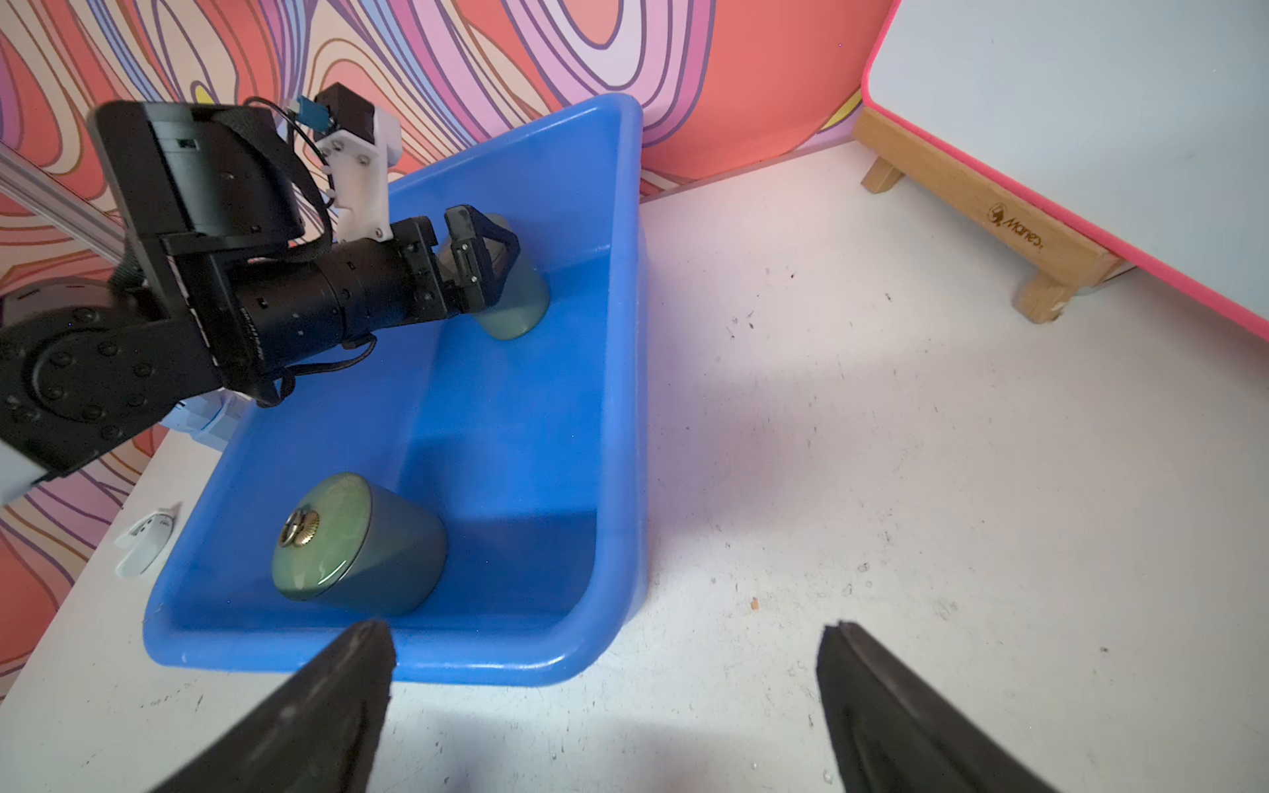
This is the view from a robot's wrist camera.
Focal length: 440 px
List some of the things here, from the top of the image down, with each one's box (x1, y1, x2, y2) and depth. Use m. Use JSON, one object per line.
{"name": "blue plastic bin", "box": [143, 94, 646, 685], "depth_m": 0.381}
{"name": "white plastic device", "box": [114, 511, 174, 578], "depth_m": 0.498}

